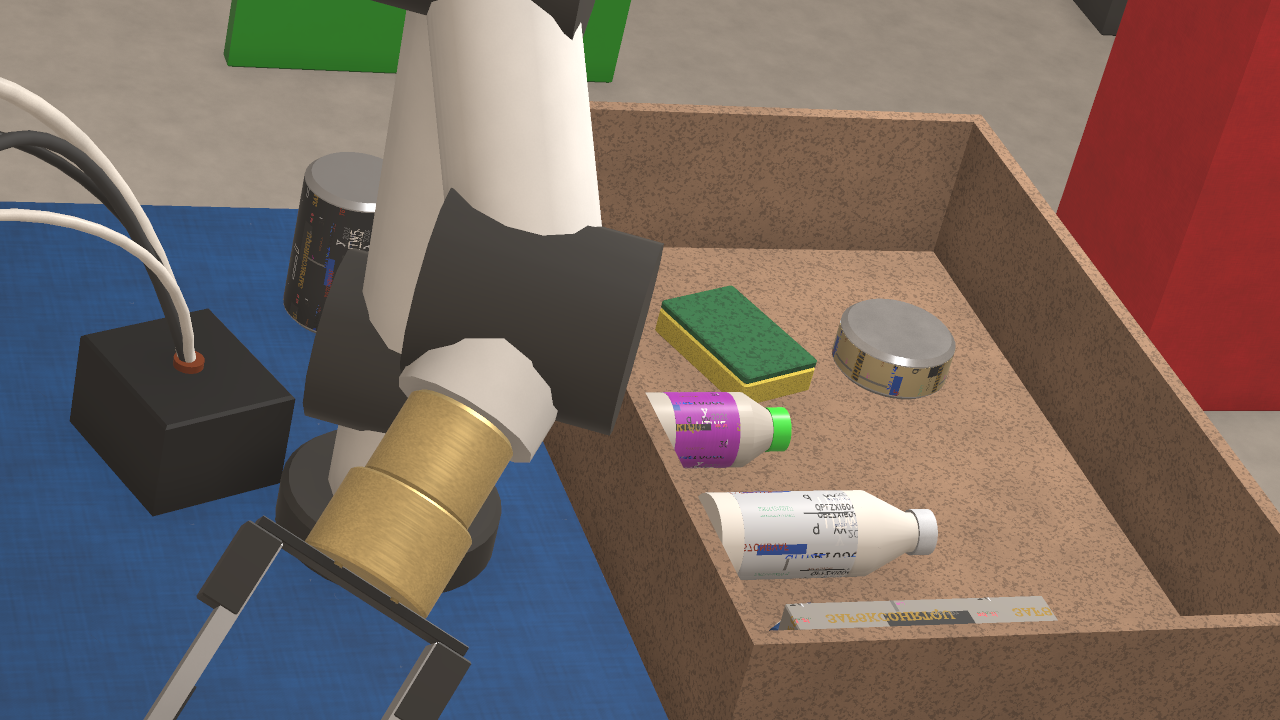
What's the distance to the sponge at (x=735, y=344) from the camera position? ~2.06 m.
What's the z-distance of point (x=664, y=289) from the camera? ~2.15 m.
i need the depth for point (x=1127, y=50) ~3.97 m.
What is the true 3D distance from the bottle at (x=815, y=532) to the can at (x=893, y=349)? ~0.26 m.
